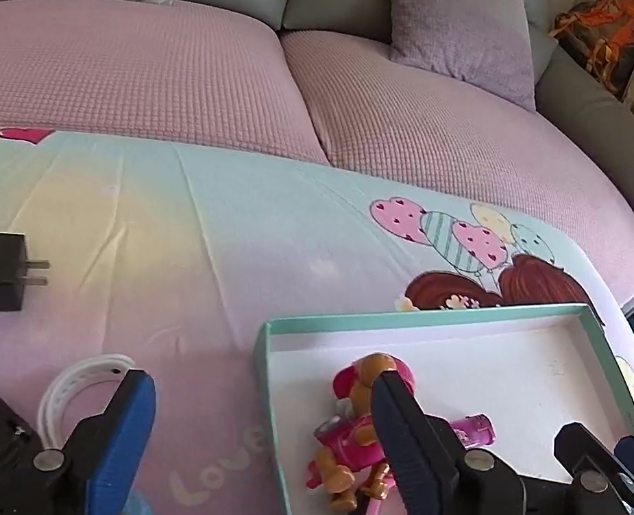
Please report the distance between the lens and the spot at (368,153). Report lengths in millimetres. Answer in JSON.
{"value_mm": 479}

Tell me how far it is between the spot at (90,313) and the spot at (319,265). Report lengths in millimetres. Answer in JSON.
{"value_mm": 151}

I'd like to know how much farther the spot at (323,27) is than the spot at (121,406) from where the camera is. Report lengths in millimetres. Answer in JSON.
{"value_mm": 727}

